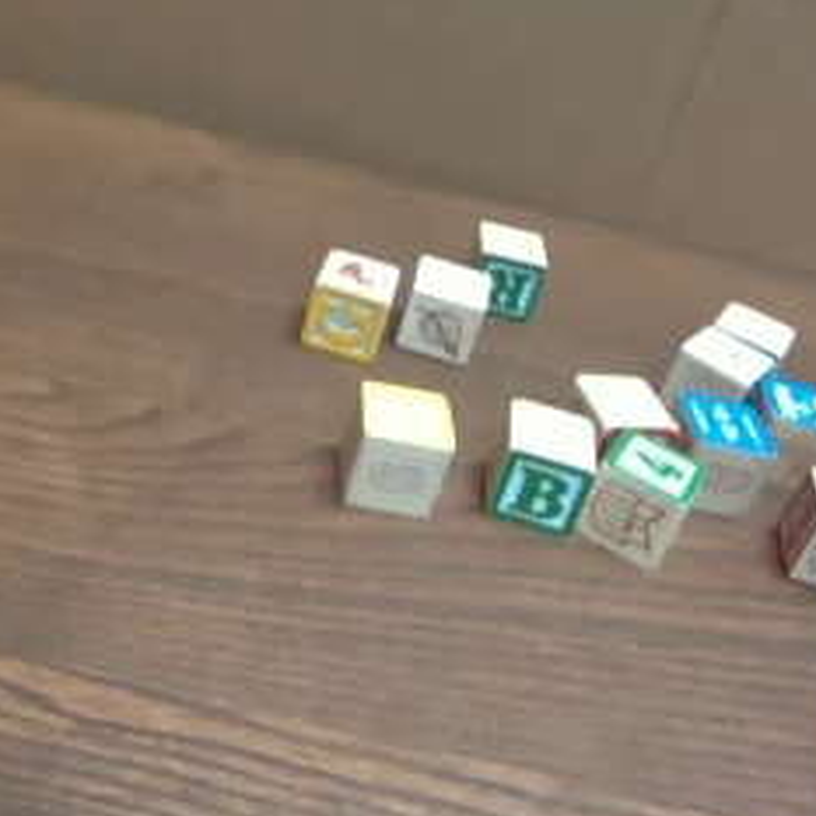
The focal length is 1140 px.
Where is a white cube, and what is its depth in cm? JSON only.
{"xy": [450, 288], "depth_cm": 46.2}
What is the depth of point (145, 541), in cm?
34.7
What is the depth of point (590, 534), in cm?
38.9
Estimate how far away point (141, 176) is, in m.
0.56
